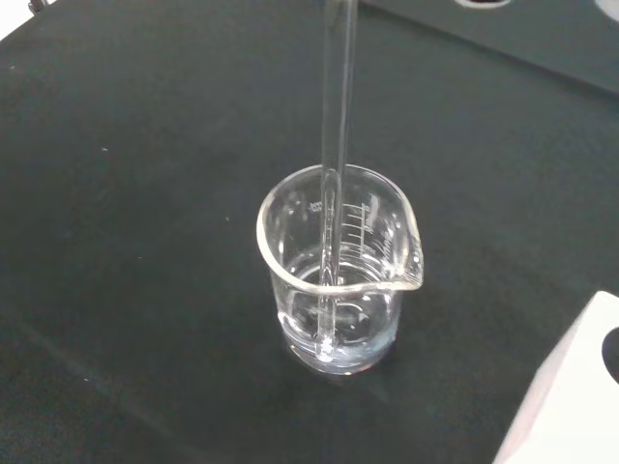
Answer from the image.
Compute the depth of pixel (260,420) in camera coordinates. 30.2 centimeters
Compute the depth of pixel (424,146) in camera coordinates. 40.5 centimeters
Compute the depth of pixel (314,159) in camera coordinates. 40.1 centimeters
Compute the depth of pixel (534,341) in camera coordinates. 32.2 centimeters
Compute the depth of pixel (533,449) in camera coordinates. 21.7 centimeters
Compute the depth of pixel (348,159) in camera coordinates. 40.2 centimeters
